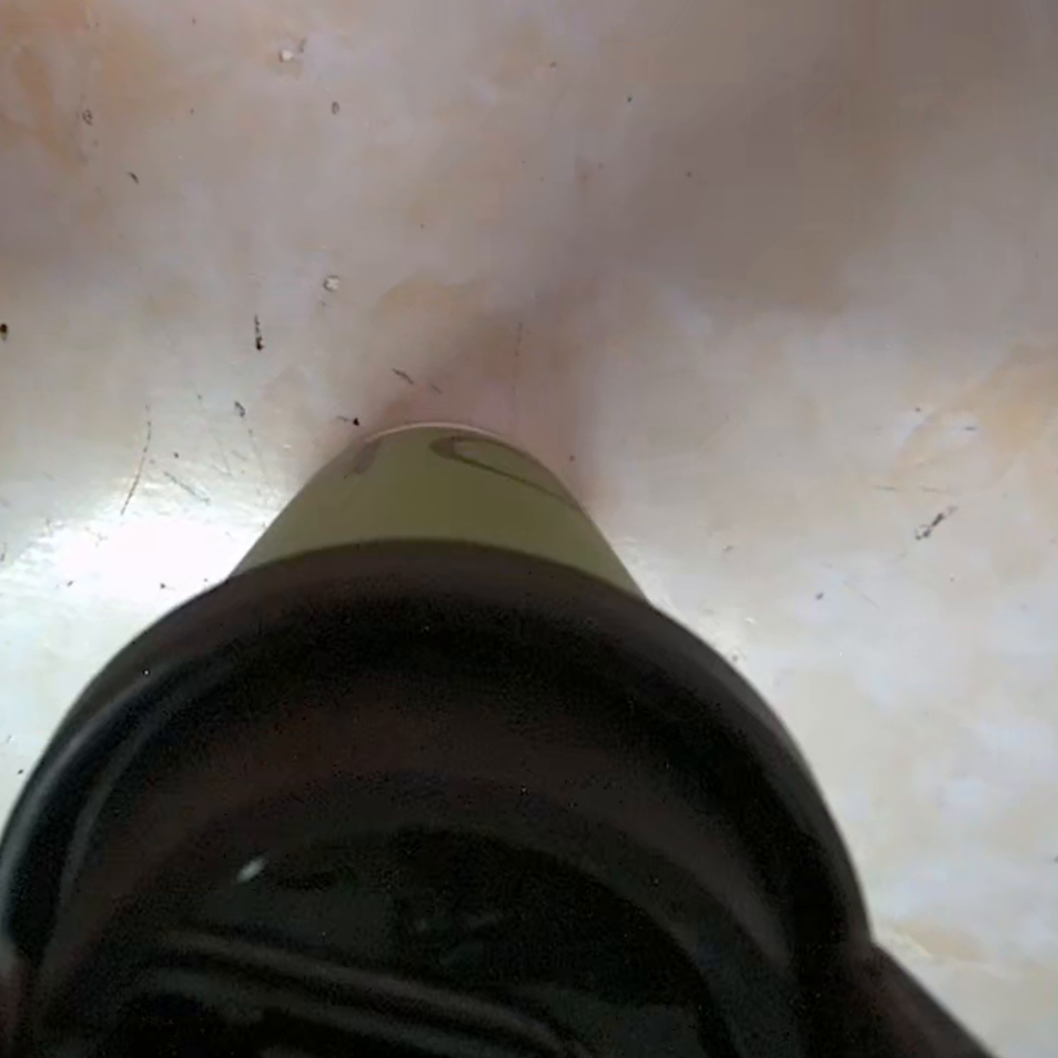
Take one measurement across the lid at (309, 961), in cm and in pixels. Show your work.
Actual span ≈ 6.3 cm
Endpoints: (27, 963), (796, 959)
Apparent span = √((796 − 27)² + (963 − 959)²) = 769 px
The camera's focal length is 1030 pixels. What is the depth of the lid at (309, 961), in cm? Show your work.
Depth = focal length × actual span ÷ apparent span = 1030 × 6.3 ÷ 769 = 8.4 cm
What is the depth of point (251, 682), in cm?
9.1
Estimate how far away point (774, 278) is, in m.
0.194
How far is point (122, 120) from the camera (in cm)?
19.3
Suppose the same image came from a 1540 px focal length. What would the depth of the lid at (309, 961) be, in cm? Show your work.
Depth = focal length × actual span ÷ apparent span = 1540 × 6.3 ÷ 769 = 12.6 cm
